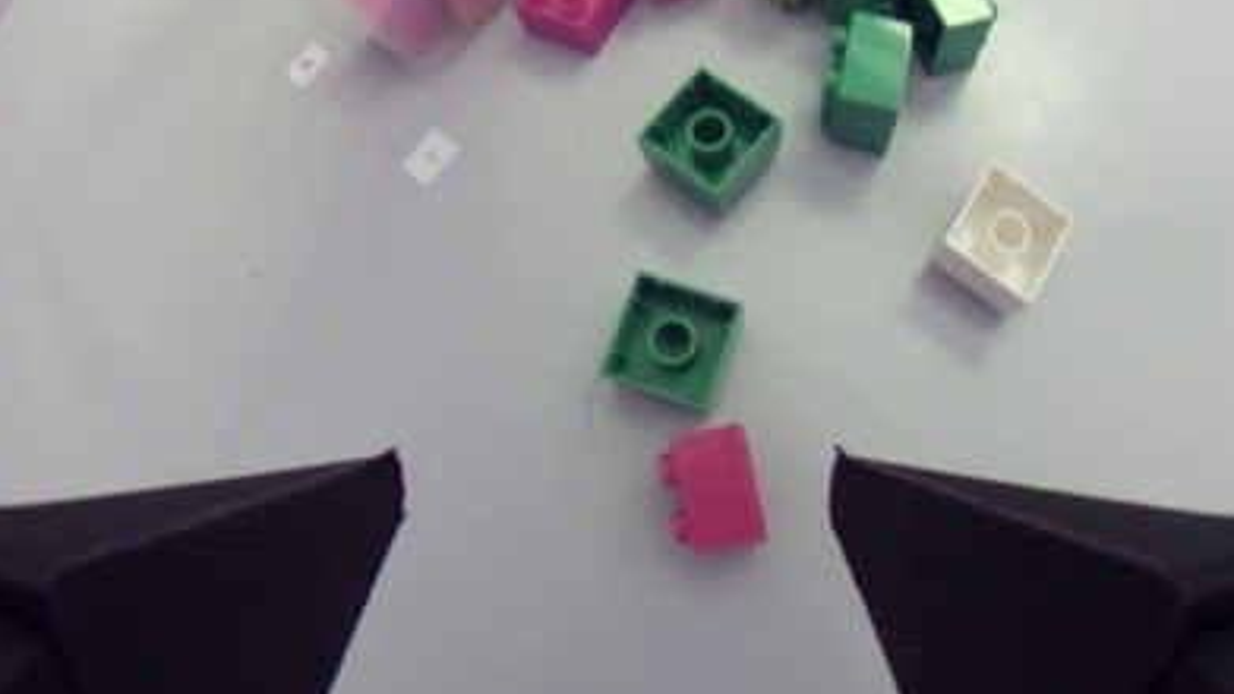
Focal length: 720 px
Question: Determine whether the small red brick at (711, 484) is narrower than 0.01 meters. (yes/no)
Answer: No

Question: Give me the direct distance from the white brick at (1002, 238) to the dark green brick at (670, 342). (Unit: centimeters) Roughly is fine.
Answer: 10 centimeters

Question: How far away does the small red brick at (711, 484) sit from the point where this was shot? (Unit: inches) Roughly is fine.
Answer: 7 inches

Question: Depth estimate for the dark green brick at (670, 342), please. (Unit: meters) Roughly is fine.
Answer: 0.21 meters

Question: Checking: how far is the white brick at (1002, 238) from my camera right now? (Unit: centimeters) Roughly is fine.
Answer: 19 centimeters

